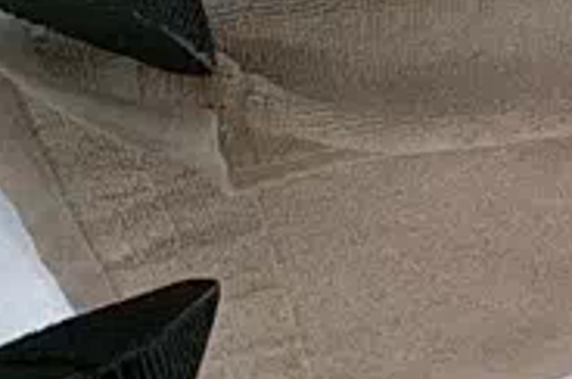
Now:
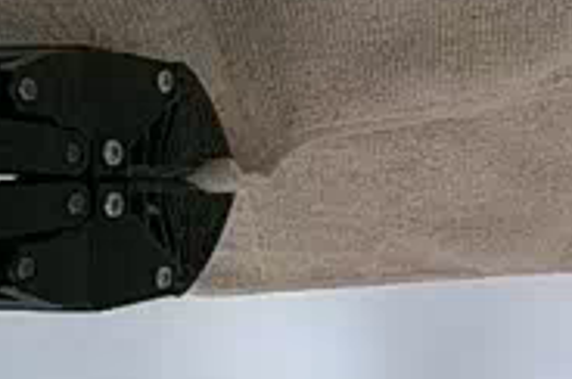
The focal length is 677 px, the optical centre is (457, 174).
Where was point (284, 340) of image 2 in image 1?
out of view
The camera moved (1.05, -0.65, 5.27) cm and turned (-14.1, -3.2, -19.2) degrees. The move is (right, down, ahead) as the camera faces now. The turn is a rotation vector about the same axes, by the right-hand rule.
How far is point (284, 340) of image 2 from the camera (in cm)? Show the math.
In image 1: out of view, so can't triangulate
Estimated depth ≈ 39.4 cm
